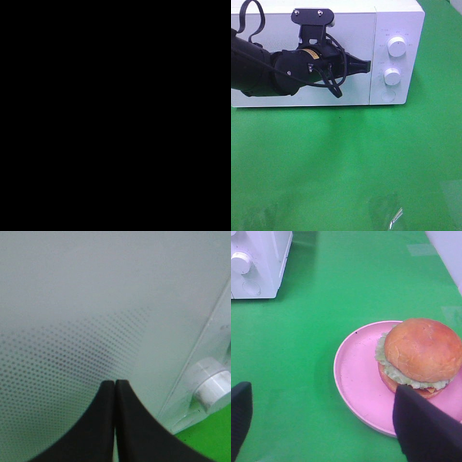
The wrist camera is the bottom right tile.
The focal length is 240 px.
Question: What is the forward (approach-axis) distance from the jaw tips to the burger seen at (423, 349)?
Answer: About 6.6 inches

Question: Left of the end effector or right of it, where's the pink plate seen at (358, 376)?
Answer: Right

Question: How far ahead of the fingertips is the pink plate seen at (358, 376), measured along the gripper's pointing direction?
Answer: About 9.3 inches

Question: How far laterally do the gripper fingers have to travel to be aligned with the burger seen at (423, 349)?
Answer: Right: 4.9 inches

